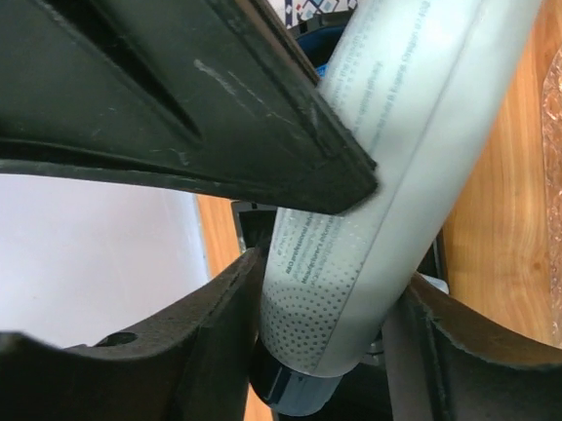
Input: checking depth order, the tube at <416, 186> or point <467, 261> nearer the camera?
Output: The tube at <416, 186> is closer.
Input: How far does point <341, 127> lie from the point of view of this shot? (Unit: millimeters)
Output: 81 mm or so.
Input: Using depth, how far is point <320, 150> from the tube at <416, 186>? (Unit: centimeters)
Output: Around 2.1 cm.
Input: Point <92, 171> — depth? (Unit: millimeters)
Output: Point <92, 171> sits about 85 mm away.
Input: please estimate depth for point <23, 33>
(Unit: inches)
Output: 3.0 in, roughly.
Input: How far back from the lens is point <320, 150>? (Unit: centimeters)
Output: Close to 8.0 cm.
